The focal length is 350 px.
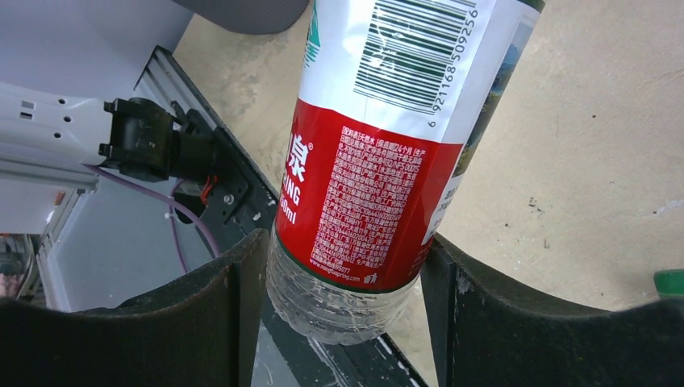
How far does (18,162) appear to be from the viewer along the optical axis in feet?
1.979

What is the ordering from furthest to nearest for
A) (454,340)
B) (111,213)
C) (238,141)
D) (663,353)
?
1. (111,213)
2. (238,141)
3. (454,340)
4. (663,353)

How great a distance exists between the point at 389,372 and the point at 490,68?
1.031 ft

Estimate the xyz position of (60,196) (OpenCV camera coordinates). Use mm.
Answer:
(-673, -4, 804)

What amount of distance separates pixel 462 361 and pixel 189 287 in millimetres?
72

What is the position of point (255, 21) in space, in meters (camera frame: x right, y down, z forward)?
(-0.122, -0.231, 0.452)

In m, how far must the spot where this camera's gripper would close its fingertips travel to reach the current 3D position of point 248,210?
0.331

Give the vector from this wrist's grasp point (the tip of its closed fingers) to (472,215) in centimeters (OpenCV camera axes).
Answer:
(11.1, 0.0, 15.9)

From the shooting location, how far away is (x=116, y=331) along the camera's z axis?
49 mm

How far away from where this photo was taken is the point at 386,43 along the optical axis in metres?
0.079

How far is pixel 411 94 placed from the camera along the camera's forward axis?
0.270ft

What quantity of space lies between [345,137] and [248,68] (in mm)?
465

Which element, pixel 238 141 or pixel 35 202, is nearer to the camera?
pixel 238 141

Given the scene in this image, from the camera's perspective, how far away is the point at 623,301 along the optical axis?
0.804 feet

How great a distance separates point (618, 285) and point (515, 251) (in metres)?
0.071

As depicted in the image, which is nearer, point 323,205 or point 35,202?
point 323,205

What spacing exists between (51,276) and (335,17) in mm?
962

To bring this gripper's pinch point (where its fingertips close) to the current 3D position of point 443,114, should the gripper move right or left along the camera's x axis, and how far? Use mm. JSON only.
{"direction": "right", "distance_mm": 25}

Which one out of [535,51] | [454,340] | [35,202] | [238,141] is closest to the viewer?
[454,340]

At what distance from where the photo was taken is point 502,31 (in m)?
0.078

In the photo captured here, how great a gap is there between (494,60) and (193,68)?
1.973 feet

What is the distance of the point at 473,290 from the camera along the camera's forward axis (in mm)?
83

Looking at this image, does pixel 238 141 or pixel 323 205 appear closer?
pixel 323 205

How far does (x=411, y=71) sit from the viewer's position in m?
0.080

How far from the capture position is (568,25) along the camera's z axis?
28.5 centimetres

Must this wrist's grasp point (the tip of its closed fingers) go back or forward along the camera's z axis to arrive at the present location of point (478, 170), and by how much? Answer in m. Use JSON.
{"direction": "forward", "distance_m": 0.160}

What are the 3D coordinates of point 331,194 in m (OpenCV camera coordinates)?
(-0.005, -0.001, 0.099)
